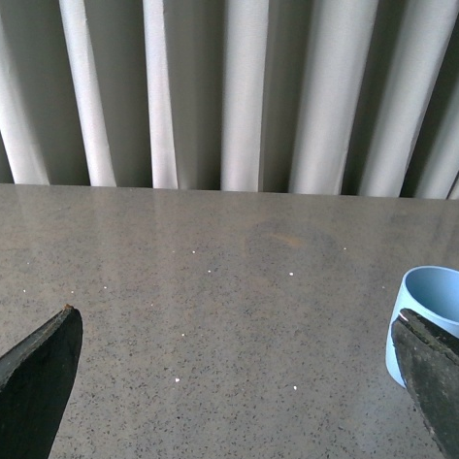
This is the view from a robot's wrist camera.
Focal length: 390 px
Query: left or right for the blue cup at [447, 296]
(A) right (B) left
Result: A
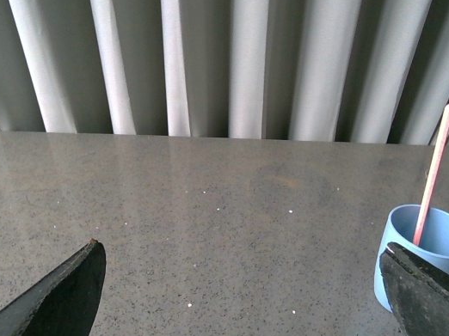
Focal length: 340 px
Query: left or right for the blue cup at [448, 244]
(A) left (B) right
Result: B
